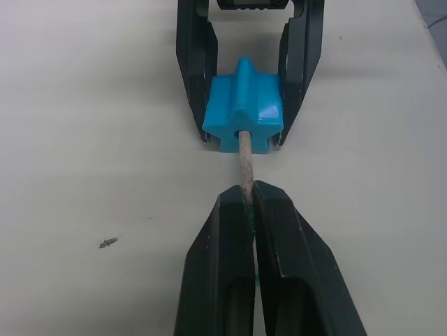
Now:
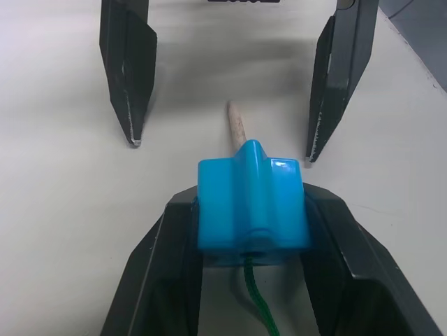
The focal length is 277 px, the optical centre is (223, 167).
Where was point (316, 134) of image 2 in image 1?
moved
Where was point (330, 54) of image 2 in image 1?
moved
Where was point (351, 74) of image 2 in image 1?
moved
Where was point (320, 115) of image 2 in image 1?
moved
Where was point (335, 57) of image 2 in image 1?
moved
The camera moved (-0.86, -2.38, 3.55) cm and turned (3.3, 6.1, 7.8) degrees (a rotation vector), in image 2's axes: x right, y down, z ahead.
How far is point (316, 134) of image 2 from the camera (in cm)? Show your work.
Same point in image 1: it moved, so can't triangulate
Depth by eye ≈ 10.6 cm
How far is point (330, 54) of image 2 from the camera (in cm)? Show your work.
Same point in image 1: it moved, so can't triangulate
Depth by eye ≈ 10.0 cm
